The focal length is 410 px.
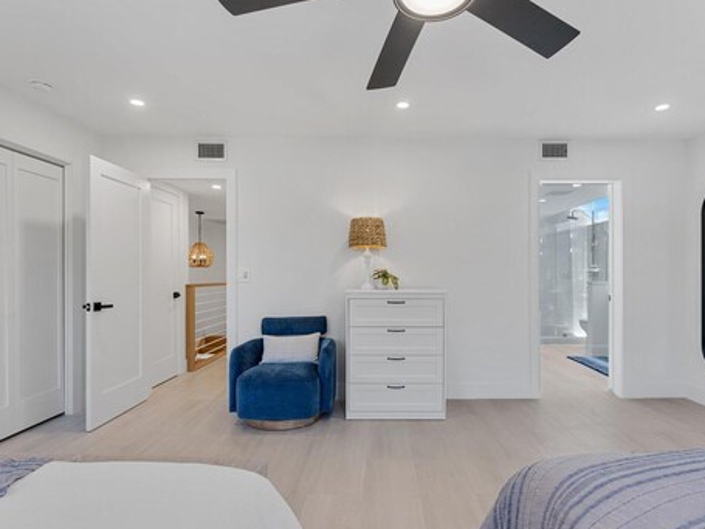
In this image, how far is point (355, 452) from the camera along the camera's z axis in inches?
102

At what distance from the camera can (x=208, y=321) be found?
5.76m

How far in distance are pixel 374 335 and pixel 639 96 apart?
261 centimetres

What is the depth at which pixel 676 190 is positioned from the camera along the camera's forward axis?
11.8 ft

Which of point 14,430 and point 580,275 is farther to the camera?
point 580,275

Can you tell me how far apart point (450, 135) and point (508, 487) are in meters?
3.17

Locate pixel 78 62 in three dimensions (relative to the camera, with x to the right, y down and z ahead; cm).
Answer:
(-163, -120, 260)

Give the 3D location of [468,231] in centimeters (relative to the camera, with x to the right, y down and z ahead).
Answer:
(110, -30, 372)

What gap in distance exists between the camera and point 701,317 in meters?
3.41

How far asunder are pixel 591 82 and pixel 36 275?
4.23 metres

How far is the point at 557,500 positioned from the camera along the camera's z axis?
0.90 meters

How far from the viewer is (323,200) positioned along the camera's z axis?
3.79 meters

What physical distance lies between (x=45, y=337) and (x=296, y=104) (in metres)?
2.66

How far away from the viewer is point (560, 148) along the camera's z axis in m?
3.69

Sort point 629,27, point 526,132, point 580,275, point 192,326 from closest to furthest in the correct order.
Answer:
1. point 629,27
2. point 526,132
3. point 192,326
4. point 580,275

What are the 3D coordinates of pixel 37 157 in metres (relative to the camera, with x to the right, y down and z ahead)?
(-2.39, -0.81, 3.32)

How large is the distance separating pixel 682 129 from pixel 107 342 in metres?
5.09

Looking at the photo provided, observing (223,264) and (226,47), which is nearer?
(226,47)

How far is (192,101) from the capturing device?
311 centimetres

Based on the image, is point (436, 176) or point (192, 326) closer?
point (436, 176)

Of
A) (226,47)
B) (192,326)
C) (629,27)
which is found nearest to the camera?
(629,27)

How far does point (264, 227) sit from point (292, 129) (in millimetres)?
902

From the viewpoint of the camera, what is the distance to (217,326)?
20.0 ft
